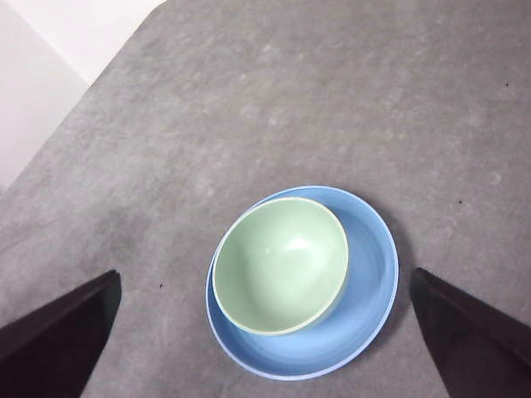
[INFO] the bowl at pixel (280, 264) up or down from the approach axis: down
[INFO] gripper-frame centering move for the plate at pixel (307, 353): 1.5 in to the right and 7.8 in down
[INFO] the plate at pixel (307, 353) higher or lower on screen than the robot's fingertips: lower
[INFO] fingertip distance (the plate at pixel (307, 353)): 10.6 in
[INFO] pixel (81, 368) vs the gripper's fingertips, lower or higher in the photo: lower
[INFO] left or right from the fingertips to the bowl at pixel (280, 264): right
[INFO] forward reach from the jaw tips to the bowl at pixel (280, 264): 10.3 in
